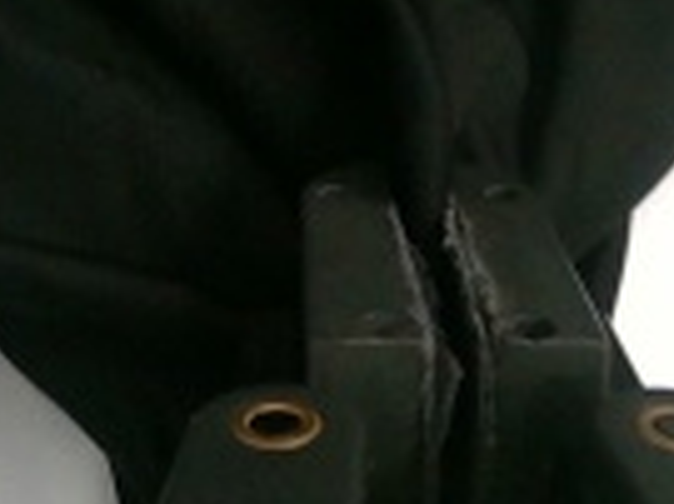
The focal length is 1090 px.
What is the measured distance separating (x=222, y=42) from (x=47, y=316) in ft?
0.112

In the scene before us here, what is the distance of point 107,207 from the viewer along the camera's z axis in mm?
111

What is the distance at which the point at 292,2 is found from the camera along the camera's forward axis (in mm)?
118

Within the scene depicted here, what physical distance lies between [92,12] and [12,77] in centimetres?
1.5

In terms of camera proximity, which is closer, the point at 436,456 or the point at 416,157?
the point at 436,456

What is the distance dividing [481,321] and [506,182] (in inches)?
1.20

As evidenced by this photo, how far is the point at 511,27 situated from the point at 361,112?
0.033m

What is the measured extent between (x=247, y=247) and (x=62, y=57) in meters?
0.028

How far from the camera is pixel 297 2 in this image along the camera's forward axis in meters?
0.118

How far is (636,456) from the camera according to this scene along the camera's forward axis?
2.79 inches

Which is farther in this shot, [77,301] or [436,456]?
[77,301]

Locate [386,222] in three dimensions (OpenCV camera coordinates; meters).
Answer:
(0.004, -0.003, 0.099)

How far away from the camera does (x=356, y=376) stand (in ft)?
0.266

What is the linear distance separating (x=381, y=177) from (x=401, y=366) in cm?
3.8

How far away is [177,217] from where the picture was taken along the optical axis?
0.373 ft

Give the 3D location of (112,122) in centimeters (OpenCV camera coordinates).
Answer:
(-2.3, -1.3, 10.8)

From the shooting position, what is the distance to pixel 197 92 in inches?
4.71

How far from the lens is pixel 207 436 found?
72 millimetres

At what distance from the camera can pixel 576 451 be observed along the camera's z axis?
8.1 centimetres

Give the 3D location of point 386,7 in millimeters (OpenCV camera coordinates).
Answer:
(5, -26, 113)
